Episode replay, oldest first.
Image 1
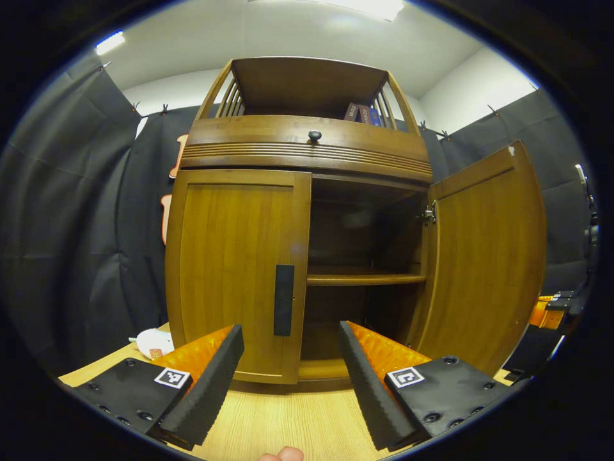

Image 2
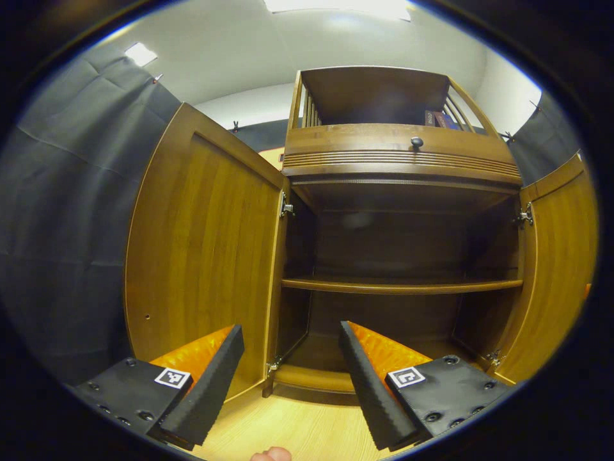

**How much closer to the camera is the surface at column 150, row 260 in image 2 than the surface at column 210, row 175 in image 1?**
21.8 centimeters

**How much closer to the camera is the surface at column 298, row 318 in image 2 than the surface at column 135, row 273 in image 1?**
19.4 centimeters

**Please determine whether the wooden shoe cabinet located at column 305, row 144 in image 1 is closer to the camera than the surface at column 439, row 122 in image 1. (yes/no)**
yes

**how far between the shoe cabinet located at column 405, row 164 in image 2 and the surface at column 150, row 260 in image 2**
44.2 centimeters

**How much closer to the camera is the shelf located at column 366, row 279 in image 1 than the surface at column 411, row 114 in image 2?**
30.3 centimeters

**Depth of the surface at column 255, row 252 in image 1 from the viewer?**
37.0 centimeters

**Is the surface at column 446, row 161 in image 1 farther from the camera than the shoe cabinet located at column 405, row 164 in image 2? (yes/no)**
yes

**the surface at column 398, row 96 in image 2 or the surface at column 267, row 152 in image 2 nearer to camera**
the surface at column 398, row 96 in image 2

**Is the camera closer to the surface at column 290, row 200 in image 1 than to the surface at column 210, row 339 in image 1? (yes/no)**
no

